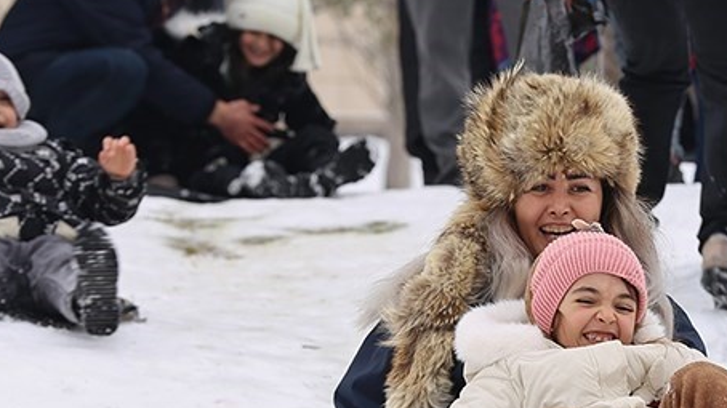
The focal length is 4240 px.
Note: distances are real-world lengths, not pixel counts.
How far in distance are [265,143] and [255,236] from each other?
2417mm

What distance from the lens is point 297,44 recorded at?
18.1 metres

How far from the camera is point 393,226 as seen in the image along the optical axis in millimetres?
15649

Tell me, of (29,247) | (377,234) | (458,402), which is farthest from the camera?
(377,234)

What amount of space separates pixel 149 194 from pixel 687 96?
9.47 feet

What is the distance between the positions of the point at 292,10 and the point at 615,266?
37.9 feet

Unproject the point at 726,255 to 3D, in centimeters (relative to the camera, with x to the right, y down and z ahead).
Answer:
(96, 13, 1115)

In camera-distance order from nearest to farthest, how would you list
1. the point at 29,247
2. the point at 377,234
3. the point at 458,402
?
the point at 458,402, the point at 29,247, the point at 377,234

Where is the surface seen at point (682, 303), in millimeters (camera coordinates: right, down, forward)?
(860, 267, 11398)

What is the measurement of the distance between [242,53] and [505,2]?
2401mm

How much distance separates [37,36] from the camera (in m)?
17.0

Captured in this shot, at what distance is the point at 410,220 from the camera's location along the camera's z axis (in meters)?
15.8

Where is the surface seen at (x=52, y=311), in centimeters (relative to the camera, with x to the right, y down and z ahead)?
(-86, 30, 1170)

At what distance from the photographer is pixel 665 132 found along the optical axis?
38.5 ft

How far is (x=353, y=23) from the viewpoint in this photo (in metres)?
56.2

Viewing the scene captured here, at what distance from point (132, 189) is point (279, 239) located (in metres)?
3.80

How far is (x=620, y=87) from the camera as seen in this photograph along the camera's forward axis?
460 inches

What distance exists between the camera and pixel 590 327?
21.5 feet

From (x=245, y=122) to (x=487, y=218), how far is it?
34.4ft

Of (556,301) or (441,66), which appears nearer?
(556,301)

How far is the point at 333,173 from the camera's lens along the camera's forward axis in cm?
1820

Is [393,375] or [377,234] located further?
[377,234]

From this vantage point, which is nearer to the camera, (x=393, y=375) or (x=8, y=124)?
(x=393, y=375)
